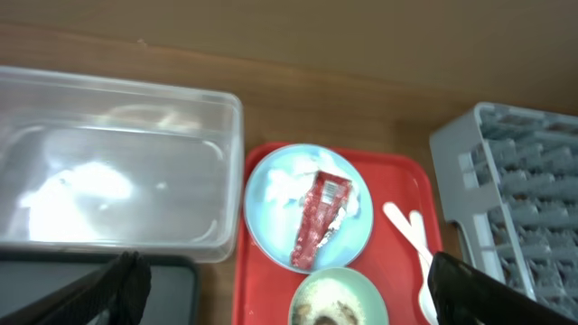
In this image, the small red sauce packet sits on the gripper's right.
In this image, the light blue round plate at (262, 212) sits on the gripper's left.
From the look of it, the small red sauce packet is 38.9 cm from the camera.
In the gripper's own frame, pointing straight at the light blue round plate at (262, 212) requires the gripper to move down.
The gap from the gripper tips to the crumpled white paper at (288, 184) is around 33.8 cm.
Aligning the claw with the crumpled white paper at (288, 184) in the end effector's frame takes 0.3 cm left and 14.7 cm down.
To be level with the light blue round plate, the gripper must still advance 26.6 cm.
